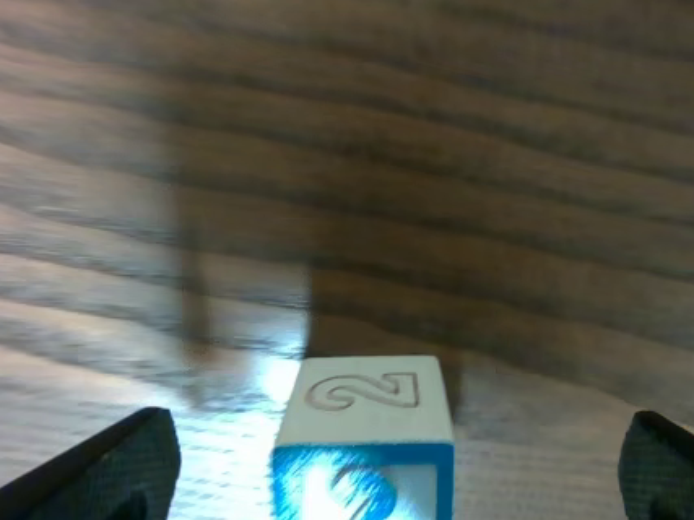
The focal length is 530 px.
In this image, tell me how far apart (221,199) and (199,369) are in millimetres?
37

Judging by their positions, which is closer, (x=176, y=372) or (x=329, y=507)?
(x=329, y=507)

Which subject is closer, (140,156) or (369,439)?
(369,439)

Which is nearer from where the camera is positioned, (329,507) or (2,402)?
(329,507)

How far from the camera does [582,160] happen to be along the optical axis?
9.7 centimetres

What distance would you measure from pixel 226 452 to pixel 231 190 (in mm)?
58

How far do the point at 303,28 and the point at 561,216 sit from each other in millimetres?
60

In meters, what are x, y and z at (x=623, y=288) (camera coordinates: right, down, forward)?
(0.057, 0.006, 0.103)

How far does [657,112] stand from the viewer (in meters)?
0.094

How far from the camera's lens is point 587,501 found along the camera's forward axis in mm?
117

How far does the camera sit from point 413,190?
10.1 centimetres

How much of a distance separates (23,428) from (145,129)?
0.237 ft

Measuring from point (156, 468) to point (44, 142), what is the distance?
0.210 feet

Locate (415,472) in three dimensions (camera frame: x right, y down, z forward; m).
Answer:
(0.011, 0.033, 0.082)

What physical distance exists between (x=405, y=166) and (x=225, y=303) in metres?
0.046

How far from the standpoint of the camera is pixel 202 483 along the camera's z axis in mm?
123

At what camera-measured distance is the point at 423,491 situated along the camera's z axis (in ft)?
0.270

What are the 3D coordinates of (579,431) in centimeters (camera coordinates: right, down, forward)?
(5.1, 3.8, 11.3)

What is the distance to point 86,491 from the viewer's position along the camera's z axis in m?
0.074

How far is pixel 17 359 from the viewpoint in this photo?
11.7 centimetres

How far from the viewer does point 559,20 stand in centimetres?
9.1
